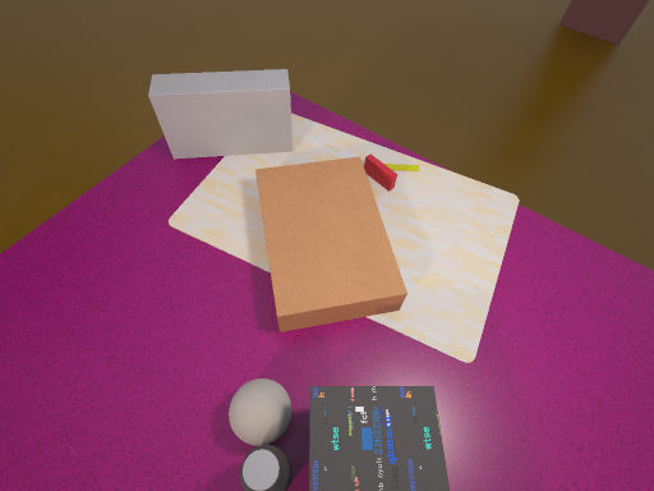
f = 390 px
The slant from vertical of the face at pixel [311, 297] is 90 degrees.
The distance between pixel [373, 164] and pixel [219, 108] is 251 millimetres.
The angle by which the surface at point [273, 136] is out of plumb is 0 degrees.
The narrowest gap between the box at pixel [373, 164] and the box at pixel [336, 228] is 21 millimetres.
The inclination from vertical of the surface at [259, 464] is 90 degrees.
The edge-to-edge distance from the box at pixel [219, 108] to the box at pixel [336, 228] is 81 millimetres.
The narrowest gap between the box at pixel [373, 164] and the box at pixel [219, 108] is 127 millimetres.
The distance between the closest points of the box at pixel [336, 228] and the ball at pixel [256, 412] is 67 millimetres.
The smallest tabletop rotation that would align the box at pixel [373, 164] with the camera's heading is 46 degrees.
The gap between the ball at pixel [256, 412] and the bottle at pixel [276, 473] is 5 millimetres.
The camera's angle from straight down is 33 degrees.
